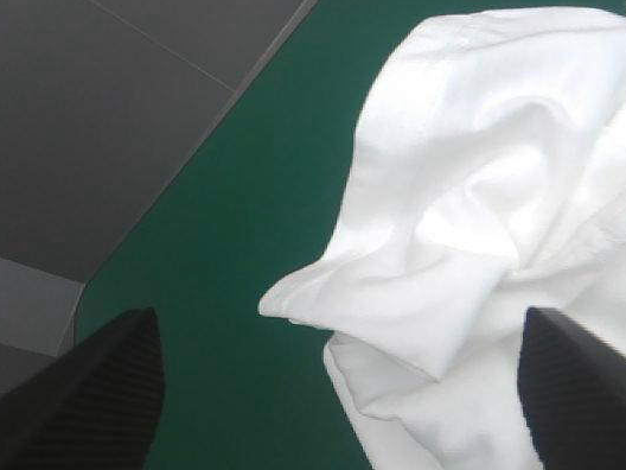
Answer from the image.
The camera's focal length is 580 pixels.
Depth estimate for the surface at <589, 172>, please. Reply in plain English.
Looks like 20.9 cm.
the surface at <174, 329> further than 69 cm from cam
Reply YES or NO.
NO
Can you tell how far the surface at <296, 367> is from the camera? Reply in plain English.
Looks like 33.4 cm.
how much farther is the surface at <281, 132> compared to the surface at <506, 131>
Reply in plain English.
22.5 cm behind.
What's the depth of the surface at <253, 89> in this frame? Reply in plain English.
That's 51.2 cm.
